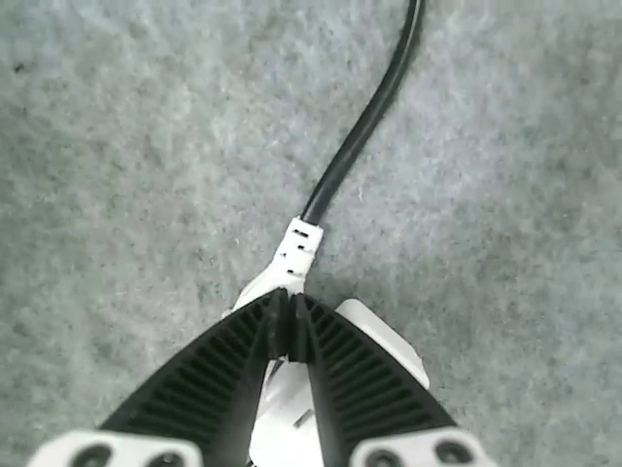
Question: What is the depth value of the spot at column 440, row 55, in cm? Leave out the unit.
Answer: 12.8

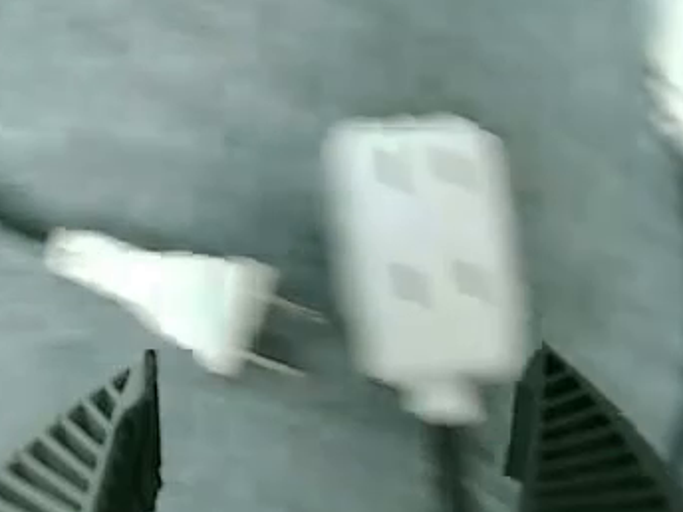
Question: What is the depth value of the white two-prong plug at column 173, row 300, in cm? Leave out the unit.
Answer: 16.5

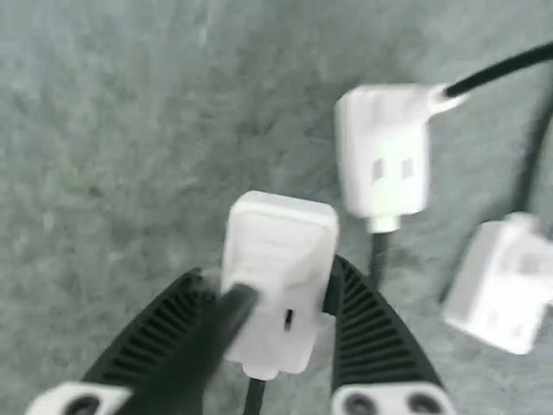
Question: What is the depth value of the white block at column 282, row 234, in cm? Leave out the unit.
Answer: 11.0

